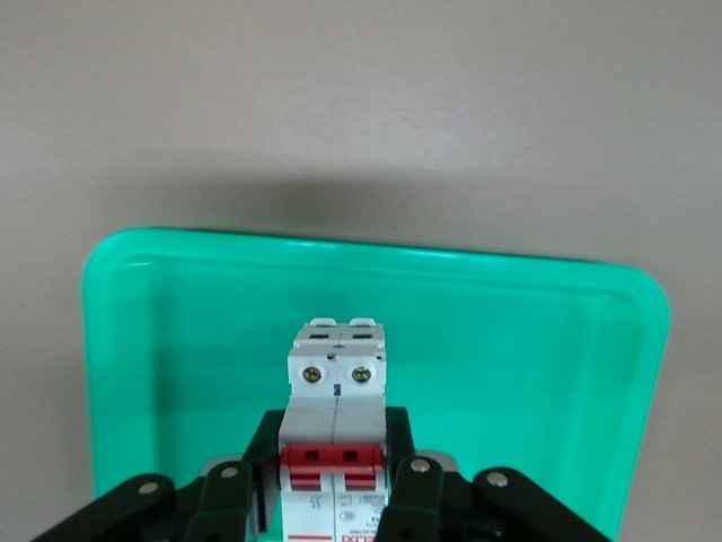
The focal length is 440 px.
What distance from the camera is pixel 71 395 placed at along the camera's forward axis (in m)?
0.286

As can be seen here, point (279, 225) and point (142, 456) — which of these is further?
point (142, 456)

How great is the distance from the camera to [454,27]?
0.238 m

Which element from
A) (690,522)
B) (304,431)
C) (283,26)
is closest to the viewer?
(304,431)

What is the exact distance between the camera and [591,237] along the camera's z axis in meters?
0.265

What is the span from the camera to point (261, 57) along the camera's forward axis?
0.790ft

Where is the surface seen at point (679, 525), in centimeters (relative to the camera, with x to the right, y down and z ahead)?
(22.8, 18.2, 31.2)

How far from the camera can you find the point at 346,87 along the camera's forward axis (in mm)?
245

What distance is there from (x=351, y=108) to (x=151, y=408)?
0.752 feet

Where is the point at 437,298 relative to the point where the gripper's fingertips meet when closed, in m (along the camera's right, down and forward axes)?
(0.056, -0.044, 0.108)

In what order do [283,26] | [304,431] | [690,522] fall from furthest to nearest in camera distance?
1. [690,522]
2. [283,26]
3. [304,431]

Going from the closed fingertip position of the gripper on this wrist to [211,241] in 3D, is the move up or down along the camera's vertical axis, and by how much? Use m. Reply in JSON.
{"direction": "up", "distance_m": 0.077}

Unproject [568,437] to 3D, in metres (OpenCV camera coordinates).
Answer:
(0.138, 0.111, 0.292)

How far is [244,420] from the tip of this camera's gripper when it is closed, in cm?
15.0

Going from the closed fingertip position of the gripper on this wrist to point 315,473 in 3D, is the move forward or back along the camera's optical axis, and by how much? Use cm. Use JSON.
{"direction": "back", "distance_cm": 2.7}

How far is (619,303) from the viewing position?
25.3cm

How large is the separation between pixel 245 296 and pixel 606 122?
9.35 inches

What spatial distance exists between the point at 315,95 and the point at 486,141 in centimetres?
10.2

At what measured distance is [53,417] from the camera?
11.40 inches

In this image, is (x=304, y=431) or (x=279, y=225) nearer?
(x=304, y=431)

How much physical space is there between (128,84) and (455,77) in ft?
0.604

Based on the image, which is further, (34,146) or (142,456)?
(142,456)

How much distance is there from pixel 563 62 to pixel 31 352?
37.0 centimetres

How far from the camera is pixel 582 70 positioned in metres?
0.244

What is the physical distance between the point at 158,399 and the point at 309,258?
148 millimetres

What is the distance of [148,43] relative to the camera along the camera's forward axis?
0.239 m

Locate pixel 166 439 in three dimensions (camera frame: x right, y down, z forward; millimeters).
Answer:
(-134, 113, 294)
